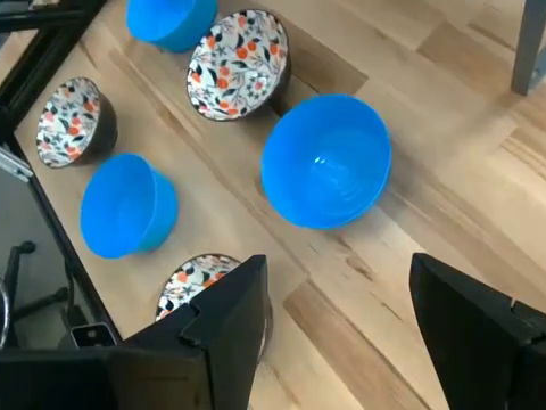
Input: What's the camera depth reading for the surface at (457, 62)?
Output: 31.7cm
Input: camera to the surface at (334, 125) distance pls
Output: 34.5cm
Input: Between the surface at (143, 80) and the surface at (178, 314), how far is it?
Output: 51.8cm
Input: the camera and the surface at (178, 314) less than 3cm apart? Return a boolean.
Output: false
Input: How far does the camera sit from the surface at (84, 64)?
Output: 60.3cm
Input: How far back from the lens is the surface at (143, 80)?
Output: 52.4cm
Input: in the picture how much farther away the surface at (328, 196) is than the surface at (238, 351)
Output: 27.7cm
